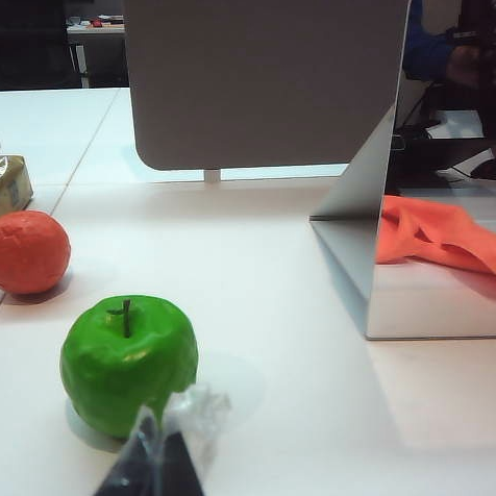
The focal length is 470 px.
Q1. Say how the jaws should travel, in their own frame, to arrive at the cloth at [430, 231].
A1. 159 millimetres right, 66 millimetres down, 222 millimetres forward

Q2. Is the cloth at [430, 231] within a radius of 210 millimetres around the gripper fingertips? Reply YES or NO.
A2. NO

